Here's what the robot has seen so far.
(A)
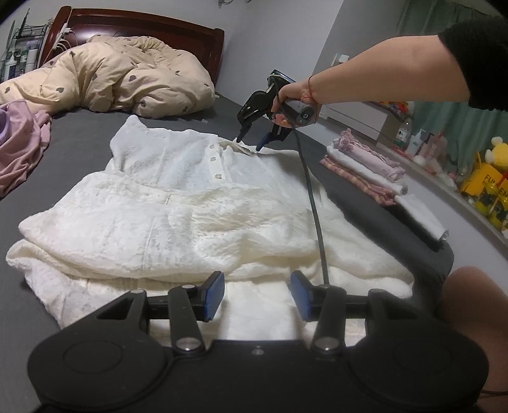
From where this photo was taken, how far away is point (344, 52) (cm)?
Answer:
103 cm.
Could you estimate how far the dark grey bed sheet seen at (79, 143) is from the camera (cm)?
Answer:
34 cm.
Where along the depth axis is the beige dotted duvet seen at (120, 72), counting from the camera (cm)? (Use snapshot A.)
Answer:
51 cm.
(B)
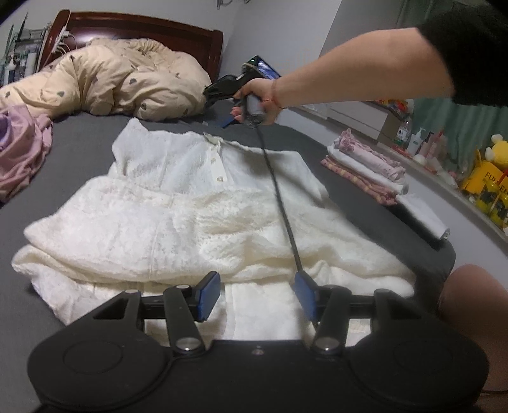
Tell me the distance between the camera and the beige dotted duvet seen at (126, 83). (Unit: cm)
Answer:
54 cm.
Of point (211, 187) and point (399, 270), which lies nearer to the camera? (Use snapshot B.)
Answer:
Point (399, 270).
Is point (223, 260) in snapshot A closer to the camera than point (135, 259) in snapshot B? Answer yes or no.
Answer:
No.
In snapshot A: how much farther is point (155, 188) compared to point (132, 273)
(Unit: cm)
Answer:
8 cm.
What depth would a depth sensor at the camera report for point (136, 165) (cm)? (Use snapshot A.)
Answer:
33 cm.
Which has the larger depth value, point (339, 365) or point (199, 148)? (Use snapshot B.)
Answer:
Point (199, 148).
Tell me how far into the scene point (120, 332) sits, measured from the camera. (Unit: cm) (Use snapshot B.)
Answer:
6 cm.
